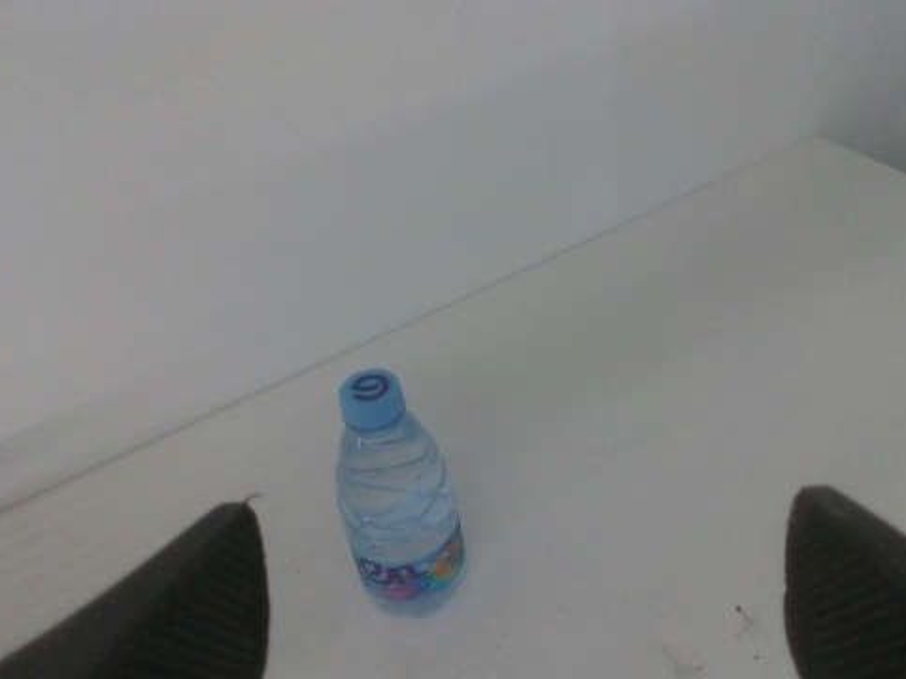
How much approach distance remains between the fingertips and the bottle seen at (397, 495)?
(1) 130 cm
(2) 28 cm
(3) 61 cm
2
how far left-right is the bottle seen at (397, 495) relative to the hand
(1) 5 cm right
(2) 5 cm left
2
